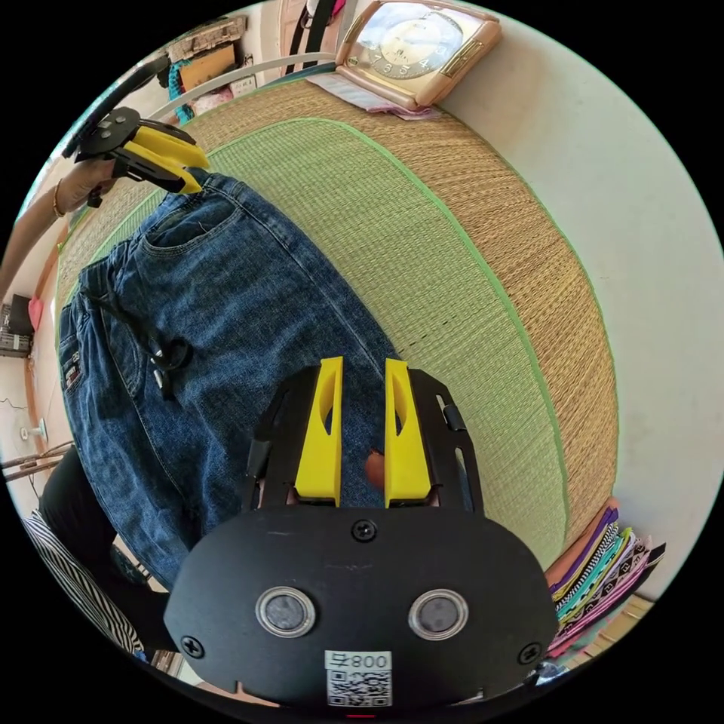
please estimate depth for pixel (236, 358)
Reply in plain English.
That's 186 millimeters.
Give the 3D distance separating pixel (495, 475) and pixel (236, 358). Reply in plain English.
About 343 millimeters.
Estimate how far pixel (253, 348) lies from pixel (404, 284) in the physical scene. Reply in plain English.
Roughly 171 millimeters in a straight line.
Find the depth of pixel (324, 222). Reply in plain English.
Around 208 millimeters.
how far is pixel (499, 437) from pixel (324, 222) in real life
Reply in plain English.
Straight line: 339 millimeters.
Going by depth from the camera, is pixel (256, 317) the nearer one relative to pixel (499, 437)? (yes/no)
Yes.
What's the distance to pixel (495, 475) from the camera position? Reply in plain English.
Somewhere near 233 millimeters.
